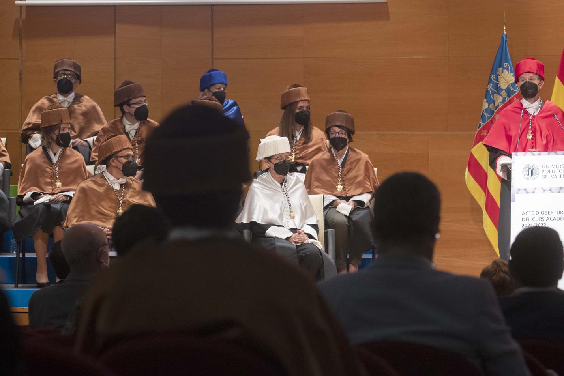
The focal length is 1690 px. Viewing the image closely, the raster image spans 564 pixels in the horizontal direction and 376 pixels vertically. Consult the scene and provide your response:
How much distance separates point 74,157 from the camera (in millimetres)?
13788

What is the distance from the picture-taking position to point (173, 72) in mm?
17220

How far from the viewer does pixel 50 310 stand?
255 inches

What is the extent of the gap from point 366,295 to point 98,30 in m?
13.8

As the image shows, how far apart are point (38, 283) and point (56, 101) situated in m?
3.58

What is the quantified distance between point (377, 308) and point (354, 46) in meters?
13.4

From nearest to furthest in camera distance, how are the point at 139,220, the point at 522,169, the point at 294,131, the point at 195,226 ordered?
the point at 195,226, the point at 139,220, the point at 522,169, the point at 294,131

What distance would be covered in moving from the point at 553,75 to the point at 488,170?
1.60m

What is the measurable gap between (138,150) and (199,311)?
11.6m

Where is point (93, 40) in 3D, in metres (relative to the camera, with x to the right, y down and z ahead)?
(-1.92, -1.51, 17.33)

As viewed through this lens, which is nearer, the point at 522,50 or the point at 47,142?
the point at 47,142

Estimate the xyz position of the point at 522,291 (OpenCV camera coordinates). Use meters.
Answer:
(0.69, 0.30, 4.87)

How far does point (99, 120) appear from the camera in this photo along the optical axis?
15685 millimetres

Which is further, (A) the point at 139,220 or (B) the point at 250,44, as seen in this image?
(B) the point at 250,44

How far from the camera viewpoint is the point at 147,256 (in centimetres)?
293

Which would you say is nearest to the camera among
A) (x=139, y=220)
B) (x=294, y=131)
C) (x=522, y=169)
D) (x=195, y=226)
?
(x=195, y=226)

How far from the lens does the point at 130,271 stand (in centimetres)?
290

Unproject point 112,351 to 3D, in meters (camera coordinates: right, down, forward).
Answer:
(-0.26, 0.25, 2.58)

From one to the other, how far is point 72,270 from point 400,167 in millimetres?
10488

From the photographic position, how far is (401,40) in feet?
55.9

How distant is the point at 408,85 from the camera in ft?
55.9

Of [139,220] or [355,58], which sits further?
[355,58]

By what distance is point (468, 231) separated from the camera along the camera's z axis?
16713 mm
